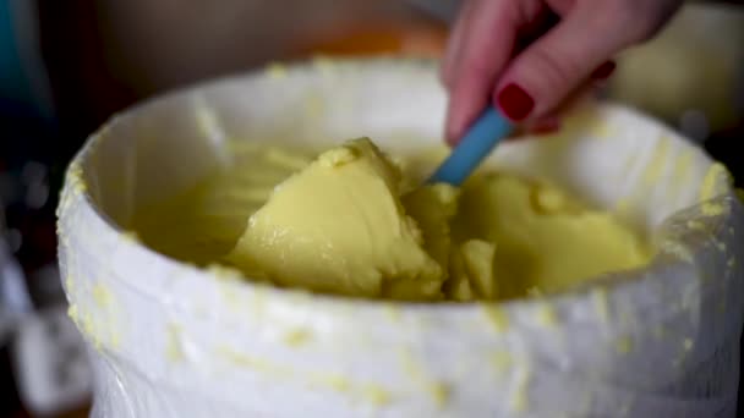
The depth of the bucket lip is 48 cm.
The camera's distance to point (x=83, y=273) comes out to 54 cm.
From the look of it, point (x=111, y=335) is 52 cm from the camera.
Point (x=662, y=205) sits 68 cm from the camera.
From the viewpoint of this photo, point (x=499, y=49) is 68 cm away.
Measured in 3D, the distance from point (x=111, y=335) to the bucket lip at pixel (x=353, y=302) is 11 cm.
Taking depth into account, point (x=662, y=205) and point (x=499, y=49) are 13 cm apart.
